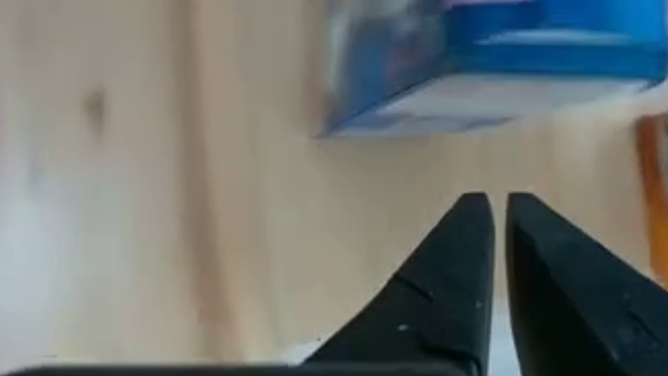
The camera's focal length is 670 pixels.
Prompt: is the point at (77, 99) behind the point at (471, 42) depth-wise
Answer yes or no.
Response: yes

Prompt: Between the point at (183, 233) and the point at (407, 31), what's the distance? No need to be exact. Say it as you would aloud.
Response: twenty-five centimetres

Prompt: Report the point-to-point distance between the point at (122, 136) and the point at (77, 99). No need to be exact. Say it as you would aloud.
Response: three centimetres

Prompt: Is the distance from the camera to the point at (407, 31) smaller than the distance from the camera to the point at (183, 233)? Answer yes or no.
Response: yes

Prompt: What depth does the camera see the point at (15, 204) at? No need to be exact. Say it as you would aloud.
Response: thirty-three centimetres

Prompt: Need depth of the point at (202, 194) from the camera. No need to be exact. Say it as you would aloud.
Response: thirty-five centimetres

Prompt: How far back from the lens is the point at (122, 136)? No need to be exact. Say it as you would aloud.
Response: thirty-four centimetres

